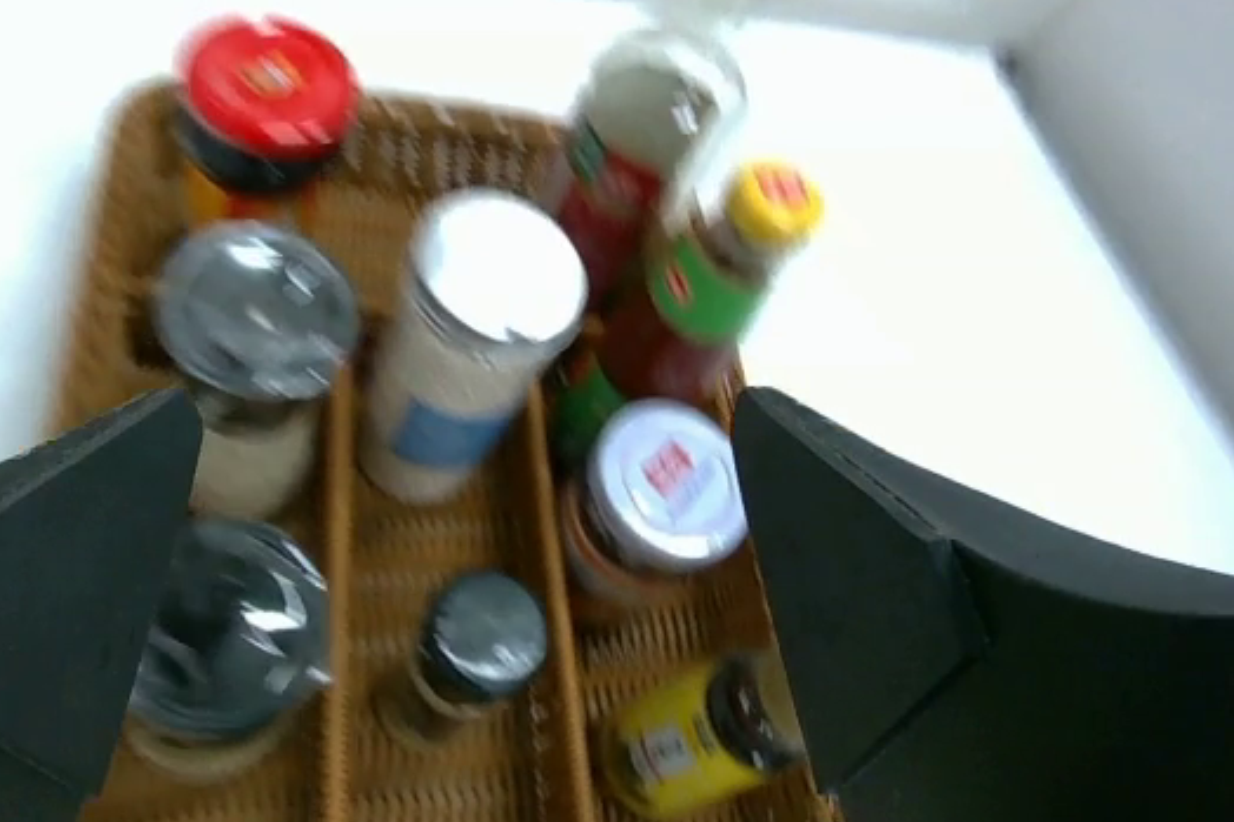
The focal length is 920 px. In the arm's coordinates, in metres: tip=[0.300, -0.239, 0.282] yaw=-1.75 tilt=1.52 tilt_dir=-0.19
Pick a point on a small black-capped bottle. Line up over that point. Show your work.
Small black-capped bottle: pixel (474, 637)
Spot straight below the gripper: (316, 657)
Gap right in the picture: about 0.048 m
Gap up in the picture: about 0.011 m
Picture right, in the arm's axes = (cos(yaw), sin(yaw)) = (cos(-1.75), sin(-1.75)) = (-0.178, -0.984)
Picture up, in the arm's axes = (-sin(yaw), cos(yaw)) = (0.984, -0.178)
Move = gap right * picture right + gap up * picture up = 0.048 * (-0.178, -0.984) + 0.011 * (0.984, -0.178) = (0.002, -0.049) m
New position = tip + move = (0.300, -0.239) + (0.002, -0.049) = (0.302, -0.288) m
Distance to move = sqrt(0.002^2 + (-0.049)^2) = 0.049 m
Lined up to begin with (within 0.02 m)? 0.049 >= 0.02, so no
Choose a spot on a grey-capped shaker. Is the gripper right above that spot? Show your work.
Grey-capped shaker: pixel (227, 625)
Spot straight below the gripper: (316, 657)
Gap right in the picture: about -0.026 m
Gap up in the picture: about 0.005 m
Picture right, in the arm's axes = (cos(yaw), sin(yaw)) = (cos(-1.75), sin(-1.75)) = (-0.178, -0.984)
Picture up, in the arm's axes = (-sin(yaw), cos(yaw)) = (0.984, -0.178)
Move = gap right * picture right + gap up * picture up = -0.026 * (-0.178, -0.984) + 0.005 * (0.984, -0.178) = (0.010, 0.025) m
New position = tip + move = (0.300, -0.239) + (0.010, 0.025) = (0.310, -0.214) m
Distance to move = sqrt(0.010^2 + 0.025^2) = 0.027 m
Lined up (within 0.02 m)? 0.027 >= 0.02, so no
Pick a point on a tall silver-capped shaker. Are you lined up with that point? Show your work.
Tall silver-capped shaker: pixel (474, 319)
Spot straight below the gripper: (316, 657)
Gap right in the picture: about 0.032 m
Gap up in the picture: about 0.097 m
Picture right, in the arm's axes = (cos(yaw), sin(yaw)) = (cos(-1.75), sin(-1.75)) = (-0.178, -0.984)
Picture up, in the arm's axes = (-sin(yaw), cos(yaw)) = (0.984, -0.178)
Move = gap right * picture right + gap up * picture up = 0.032 * (-0.178, -0.984) + 0.097 * (0.984, -0.178) = (0.090, -0.049) m
New position = tip + move = (0.300, -0.239) + (0.090, -0.049) = (0.390, -0.288) m
Distance to move = sqrt(0.090^2 + (-0.049)^2) = 0.102 m
Lined up (within 0.02 m)? 0.102 >= 0.02, so no
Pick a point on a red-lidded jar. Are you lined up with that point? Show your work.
Red-lidded jar: pixel (262, 83)
Spot straight below the gripper: (316, 657)
Gap right in the picture: about -0.049 m
Gap up in the picture: about 0.196 m
Picture right, in the arm's axes = (cos(yaw), sin(yaw)) = (cos(-1.75), sin(-1.75)) = (-0.178, -0.984)
Picture up, in the arm's axes = (-sin(yaw), cos(yaw)) = (0.984, -0.178)
Move = gap right * picture right + gap up * picture up = -0.049 * (-0.178, -0.984) + 0.196 * (0.984, -0.178) = (0.202, 0.013) m
New position = tip + move = (0.300, -0.239) + (0.202, 0.013) = (0.502, -0.226) m
Distance to move = sqrt(0.202^2 + 0.013^2) = 0.202 m
Lined up (within 0.02 m)? 0.202 >= 0.02, so no
